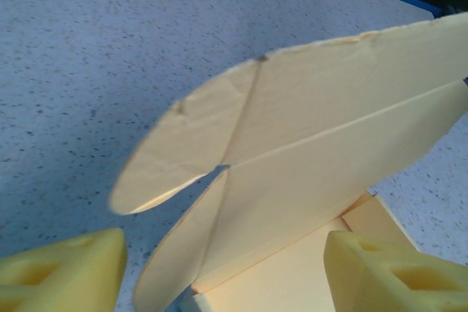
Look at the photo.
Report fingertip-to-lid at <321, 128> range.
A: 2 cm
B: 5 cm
B
